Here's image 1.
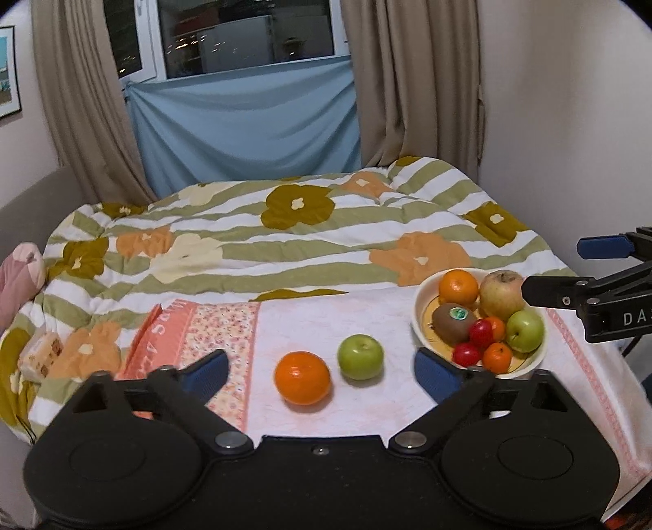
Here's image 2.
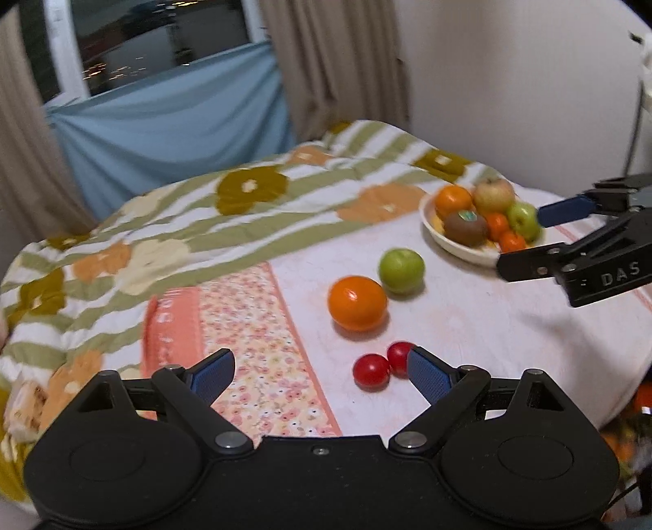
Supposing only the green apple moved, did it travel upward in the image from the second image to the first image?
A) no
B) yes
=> A
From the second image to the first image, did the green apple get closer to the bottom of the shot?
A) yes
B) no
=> A
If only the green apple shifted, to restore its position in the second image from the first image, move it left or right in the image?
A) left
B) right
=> B
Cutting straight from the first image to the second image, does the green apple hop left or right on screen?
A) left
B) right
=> B
